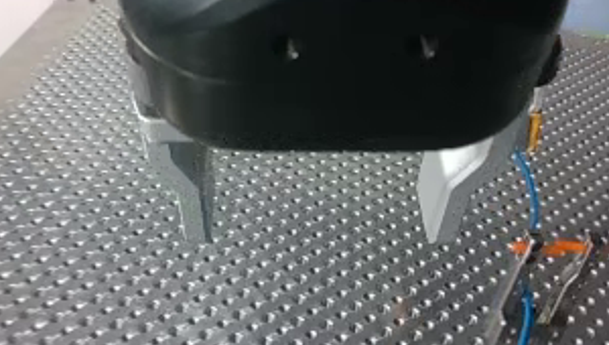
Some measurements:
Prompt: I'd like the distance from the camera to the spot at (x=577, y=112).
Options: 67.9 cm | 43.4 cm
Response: 67.9 cm

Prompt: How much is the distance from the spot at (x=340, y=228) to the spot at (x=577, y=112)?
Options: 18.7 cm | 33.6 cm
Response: 33.6 cm

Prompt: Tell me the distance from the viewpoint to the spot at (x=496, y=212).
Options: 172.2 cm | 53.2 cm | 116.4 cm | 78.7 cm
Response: 53.2 cm

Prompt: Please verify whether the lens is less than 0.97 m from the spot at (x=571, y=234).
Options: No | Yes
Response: Yes

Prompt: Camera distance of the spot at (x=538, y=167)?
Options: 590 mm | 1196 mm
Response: 590 mm

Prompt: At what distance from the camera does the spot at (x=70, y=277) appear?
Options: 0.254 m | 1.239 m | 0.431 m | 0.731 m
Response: 0.431 m

